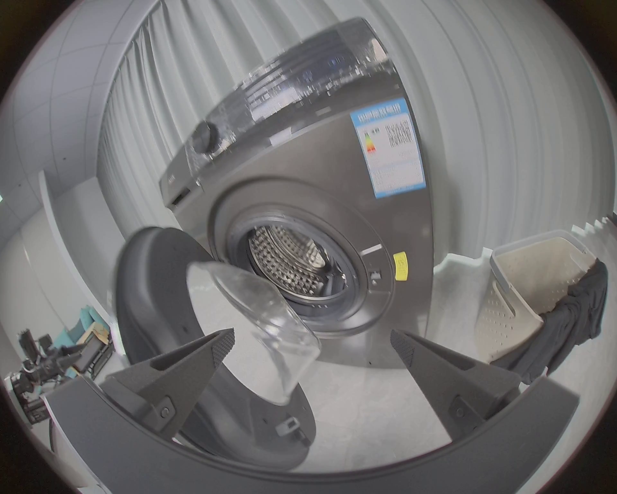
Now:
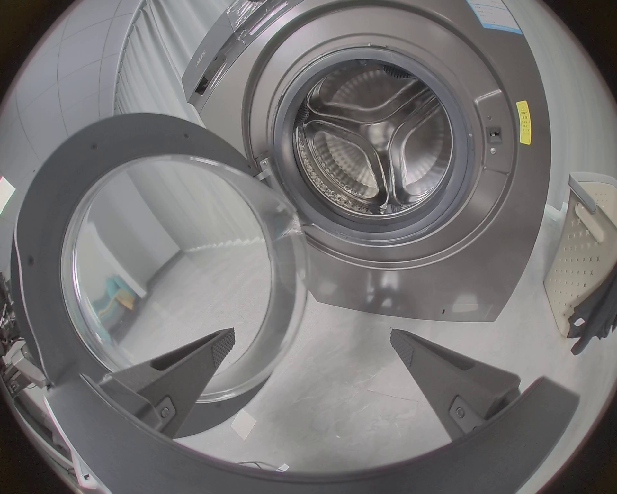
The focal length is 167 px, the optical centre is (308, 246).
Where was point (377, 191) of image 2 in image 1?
[322, 263]
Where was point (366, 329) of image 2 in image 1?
[316, 373]
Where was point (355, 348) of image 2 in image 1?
[306, 388]
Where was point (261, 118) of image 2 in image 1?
[221, 238]
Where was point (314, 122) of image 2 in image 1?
hidden
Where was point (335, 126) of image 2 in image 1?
hidden
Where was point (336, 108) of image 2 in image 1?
hidden
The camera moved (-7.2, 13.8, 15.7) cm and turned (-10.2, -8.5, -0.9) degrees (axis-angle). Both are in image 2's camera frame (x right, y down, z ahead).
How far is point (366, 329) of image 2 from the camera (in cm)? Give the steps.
Match in image 1: (316, 373)
Lens distortion: too large to triangulate
Depth ≈ 48.2 cm
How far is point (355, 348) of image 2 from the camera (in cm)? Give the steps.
Match in image 1: (306, 388)
Lens distortion: too large to triangulate
Depth ≈ 45.0 cm
